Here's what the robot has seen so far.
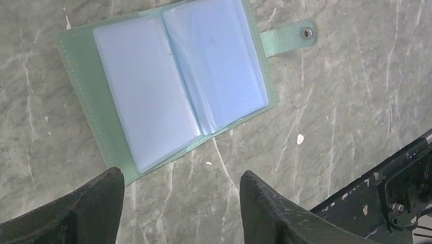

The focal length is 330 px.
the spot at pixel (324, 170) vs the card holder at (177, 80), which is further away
spot at pixel (324, 170)
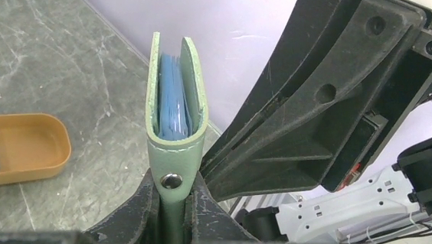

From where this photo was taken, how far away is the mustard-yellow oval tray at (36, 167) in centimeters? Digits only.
47.4
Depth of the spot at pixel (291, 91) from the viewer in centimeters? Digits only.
15.8
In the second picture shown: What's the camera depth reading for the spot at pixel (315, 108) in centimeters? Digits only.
14.8
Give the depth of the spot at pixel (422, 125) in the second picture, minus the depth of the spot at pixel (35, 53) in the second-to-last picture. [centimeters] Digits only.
46.5
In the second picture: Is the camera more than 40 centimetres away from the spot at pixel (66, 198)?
Yes
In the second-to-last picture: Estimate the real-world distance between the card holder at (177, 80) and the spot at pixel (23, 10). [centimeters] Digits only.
10.2
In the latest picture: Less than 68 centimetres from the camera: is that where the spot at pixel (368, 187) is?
Yes
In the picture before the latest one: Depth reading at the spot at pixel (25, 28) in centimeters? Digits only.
19.0
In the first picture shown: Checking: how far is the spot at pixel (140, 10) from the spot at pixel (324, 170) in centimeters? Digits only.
23.3
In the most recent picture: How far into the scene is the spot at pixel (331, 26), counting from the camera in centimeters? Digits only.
15.2
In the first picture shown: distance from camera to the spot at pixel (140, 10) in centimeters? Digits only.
23.1
